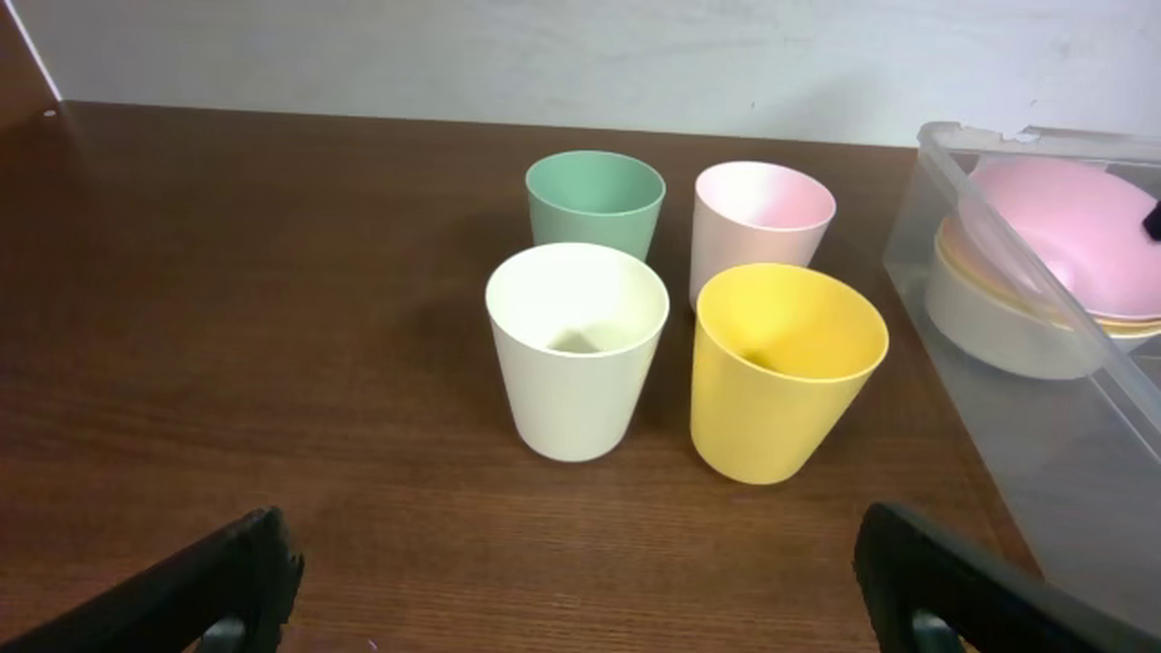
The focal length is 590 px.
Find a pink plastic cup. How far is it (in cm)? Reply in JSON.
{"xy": [764, 207], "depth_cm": 36.0}
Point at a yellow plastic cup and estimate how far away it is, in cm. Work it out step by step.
Location: (791, 332)
Opposite edges: (698, 452), (827, 277)
Span in the image = sqrt((827 - 698)^2 + (452 - 277)^2) = 217 px
Physical span: about 10.2 cm
Distance = focal length * physical span / span in the image = 590 * 10.2 / 217 = 27.7 cm
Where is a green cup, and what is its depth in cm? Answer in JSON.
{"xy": [594, 189], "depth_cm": 36.6}
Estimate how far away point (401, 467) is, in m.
0.28
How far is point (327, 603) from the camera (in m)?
0.23
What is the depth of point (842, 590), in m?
0.24
